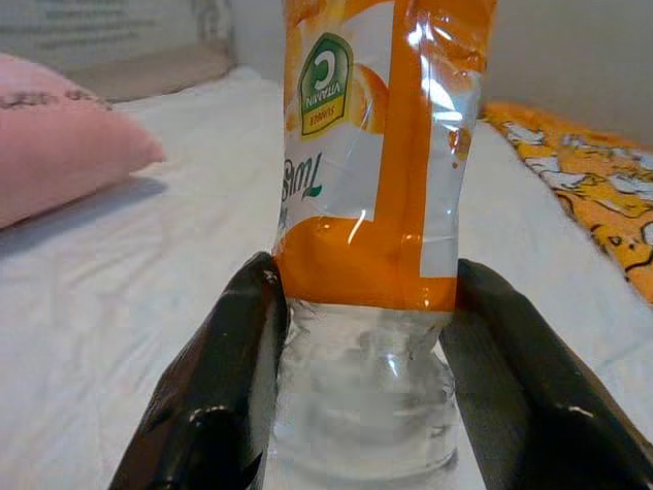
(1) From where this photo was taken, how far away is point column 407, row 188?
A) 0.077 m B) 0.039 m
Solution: A)
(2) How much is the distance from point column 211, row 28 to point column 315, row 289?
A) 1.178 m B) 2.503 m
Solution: A)
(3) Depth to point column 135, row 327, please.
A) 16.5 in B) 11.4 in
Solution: B)
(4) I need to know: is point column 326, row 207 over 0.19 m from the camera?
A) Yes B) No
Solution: B)
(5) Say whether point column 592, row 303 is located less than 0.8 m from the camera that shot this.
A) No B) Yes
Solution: B)
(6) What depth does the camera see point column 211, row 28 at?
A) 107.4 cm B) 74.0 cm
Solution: A)
